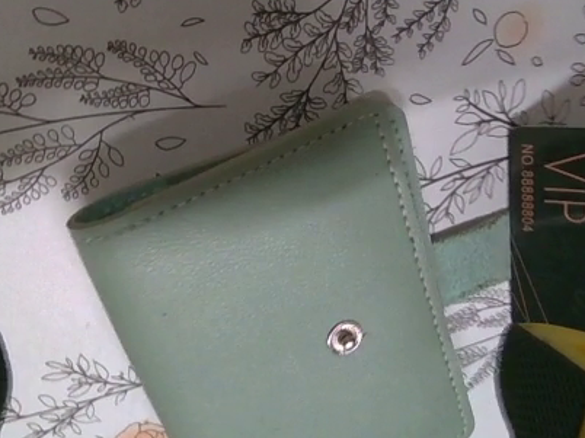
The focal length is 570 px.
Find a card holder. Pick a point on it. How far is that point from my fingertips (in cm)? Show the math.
Where the fingertips would meet: pixel (251, 352), depth ≈ 9.4 cm
Card holder: pixel (280, 291), depth ≈ 12.8 cm
Ahead = object depth − fingertip depth = 12.8 − 9.4 = 3.4 cm
Right of the fingertips ≈ 0.7 cm
Down from the fingertips ≈ -0.1 cm
Straight-line distance = √(ahead² + right² + down²) = √(3.4² + 0.7² + (-0.1)²) = 3.5 cm
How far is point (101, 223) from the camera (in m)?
0.12
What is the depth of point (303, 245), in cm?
12.5
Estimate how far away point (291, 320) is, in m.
0.13
